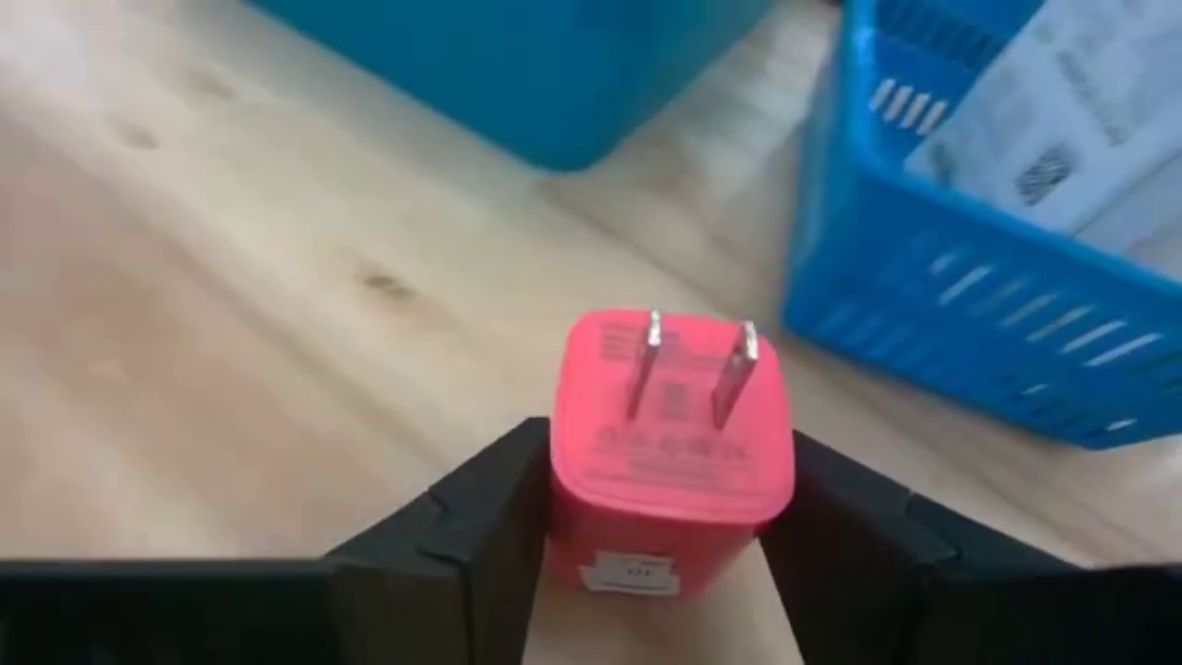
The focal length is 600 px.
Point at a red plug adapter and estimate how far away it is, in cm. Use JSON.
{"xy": [671, 427], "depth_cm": 8.4}
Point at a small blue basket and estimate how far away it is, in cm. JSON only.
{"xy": [963, 298], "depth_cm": 12.5}
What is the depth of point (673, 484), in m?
0.08
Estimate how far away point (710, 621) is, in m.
0.11
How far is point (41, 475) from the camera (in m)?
0.10
